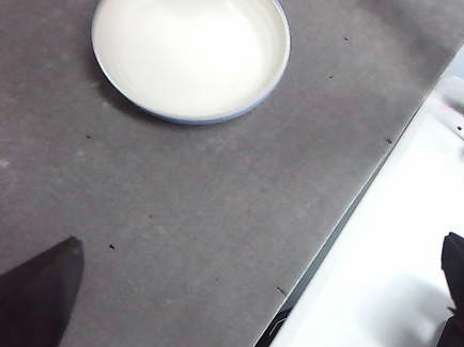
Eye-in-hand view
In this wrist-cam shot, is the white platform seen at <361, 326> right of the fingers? Yes.
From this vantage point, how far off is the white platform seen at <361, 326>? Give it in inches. About 17.4 inches.
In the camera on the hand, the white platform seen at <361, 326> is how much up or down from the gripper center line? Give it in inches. 9.8 inches down.
